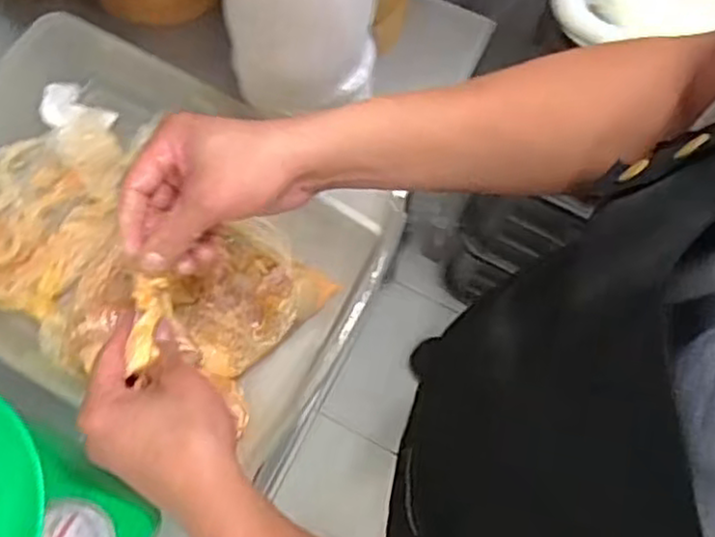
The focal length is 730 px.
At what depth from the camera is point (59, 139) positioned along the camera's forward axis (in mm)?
590

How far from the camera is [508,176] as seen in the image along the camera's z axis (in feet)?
1.413

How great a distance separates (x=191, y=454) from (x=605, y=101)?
0.293 metres

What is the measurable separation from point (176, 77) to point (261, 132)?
0.626ft

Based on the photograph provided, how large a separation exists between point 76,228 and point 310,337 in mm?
219

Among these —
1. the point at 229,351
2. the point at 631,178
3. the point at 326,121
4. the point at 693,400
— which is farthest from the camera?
the point at 229,351

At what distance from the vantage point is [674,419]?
254 millimetres

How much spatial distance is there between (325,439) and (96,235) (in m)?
1.015

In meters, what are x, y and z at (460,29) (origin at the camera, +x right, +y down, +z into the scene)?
(0.100, -0.234, 0.704)

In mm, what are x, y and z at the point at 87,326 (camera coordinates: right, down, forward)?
(-203, 44, 536)

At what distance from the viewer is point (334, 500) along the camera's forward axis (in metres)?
1.505

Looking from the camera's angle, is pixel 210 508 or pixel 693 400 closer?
pixel 693 400

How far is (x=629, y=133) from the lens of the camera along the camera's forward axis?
412mm

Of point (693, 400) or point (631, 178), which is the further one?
point (631, 178)

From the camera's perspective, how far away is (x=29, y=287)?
576mm

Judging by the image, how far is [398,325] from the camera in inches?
55.52

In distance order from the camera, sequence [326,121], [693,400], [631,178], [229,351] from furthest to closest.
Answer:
[229,351] → [326,121] → [631,178] → [693,400]

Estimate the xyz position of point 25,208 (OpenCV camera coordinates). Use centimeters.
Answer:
(-27.8, -5.0, 58.8)

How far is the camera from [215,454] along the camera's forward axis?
1.229 ft

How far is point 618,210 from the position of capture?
32.9cm

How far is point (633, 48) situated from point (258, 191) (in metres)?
0.231

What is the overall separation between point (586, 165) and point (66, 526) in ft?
1.351

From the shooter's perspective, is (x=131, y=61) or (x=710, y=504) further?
(x=131, y=61)
